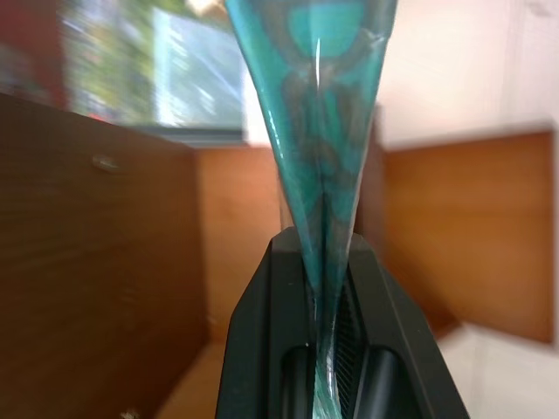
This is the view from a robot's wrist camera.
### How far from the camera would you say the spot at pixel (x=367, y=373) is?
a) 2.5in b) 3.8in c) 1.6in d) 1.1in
a) 2.5in

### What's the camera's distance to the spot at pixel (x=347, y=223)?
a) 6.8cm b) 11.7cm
a) 6.8cm

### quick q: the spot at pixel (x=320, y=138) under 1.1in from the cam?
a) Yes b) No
b) No

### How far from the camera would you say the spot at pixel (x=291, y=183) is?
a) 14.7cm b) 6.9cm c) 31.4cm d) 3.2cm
b) 6.9cm

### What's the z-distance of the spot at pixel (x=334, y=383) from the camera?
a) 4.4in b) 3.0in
b) 3.0in

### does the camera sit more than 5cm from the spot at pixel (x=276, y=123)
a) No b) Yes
b) Yes

